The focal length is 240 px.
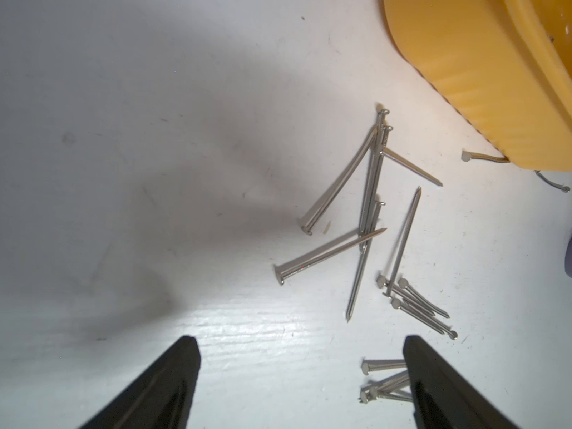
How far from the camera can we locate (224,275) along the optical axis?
119 millimetres

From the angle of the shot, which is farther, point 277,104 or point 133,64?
point 277,104

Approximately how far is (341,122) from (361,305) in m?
0.109

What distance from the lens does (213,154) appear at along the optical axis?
0.360 ft

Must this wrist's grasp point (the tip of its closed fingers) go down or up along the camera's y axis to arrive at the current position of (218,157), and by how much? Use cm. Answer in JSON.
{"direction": "up", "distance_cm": 7.3}

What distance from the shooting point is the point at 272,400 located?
138 millimetres

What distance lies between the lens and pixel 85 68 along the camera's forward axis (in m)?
0.090

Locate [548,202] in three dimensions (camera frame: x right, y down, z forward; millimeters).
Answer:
(293, -13, 246)

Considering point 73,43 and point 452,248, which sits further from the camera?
point 452,248

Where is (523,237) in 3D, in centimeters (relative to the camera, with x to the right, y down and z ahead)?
(24.8, 2.3, 23.3)

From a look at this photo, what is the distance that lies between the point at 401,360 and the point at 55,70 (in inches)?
9.55

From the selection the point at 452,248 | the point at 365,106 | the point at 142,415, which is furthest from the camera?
the point at 452,248

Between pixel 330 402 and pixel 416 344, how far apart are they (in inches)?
4.02

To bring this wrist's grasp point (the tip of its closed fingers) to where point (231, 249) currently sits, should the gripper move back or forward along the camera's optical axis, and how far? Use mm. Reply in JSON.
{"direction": "forward", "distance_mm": 22}

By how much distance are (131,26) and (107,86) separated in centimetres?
2.3

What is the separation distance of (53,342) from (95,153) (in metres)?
0.069

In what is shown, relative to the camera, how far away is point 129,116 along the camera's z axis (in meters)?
0.097

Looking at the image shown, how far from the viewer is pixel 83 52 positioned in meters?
0.089

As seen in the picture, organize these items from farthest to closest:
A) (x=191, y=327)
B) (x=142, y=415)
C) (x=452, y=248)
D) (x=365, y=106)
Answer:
(x=452, y=248)
(x=365, y=106)
(x=191, y=327)
(x=142, y=415)

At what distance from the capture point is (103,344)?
0.104 meters

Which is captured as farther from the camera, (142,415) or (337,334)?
(337,334)

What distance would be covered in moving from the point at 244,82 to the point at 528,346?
408 mm

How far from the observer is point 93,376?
0.341ft

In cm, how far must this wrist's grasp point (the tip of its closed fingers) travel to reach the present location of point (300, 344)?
5.0

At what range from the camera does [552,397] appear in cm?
32.6

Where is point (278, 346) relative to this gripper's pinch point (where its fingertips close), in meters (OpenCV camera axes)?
(-0.011, 0.020, 0.039)

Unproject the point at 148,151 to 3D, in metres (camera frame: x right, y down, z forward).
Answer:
(-0.055, -0.024, 0.100)
